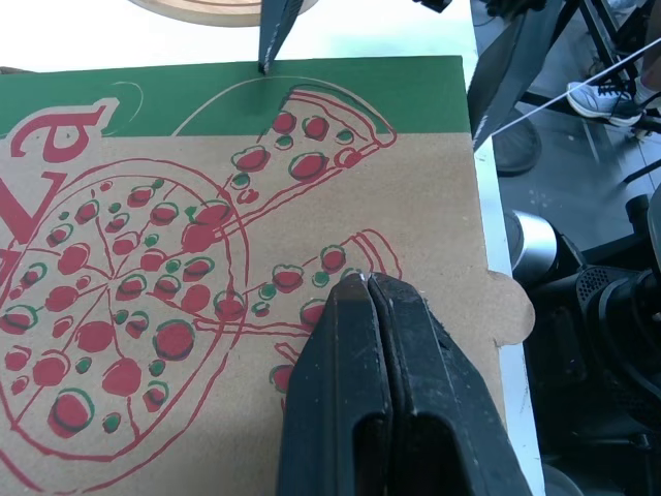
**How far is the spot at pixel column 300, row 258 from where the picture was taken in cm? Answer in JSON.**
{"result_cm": 11.3}

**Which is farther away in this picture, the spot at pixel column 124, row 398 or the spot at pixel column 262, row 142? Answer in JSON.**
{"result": "spot at pixel column 262, row 142"}

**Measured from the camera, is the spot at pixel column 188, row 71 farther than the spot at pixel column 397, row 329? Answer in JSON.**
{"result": true}

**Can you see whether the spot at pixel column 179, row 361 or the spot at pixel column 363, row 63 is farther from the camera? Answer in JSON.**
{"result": "spot at pixel column 363, row 63"}

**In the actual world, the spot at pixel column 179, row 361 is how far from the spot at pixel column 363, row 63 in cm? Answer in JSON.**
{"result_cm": 11.4}

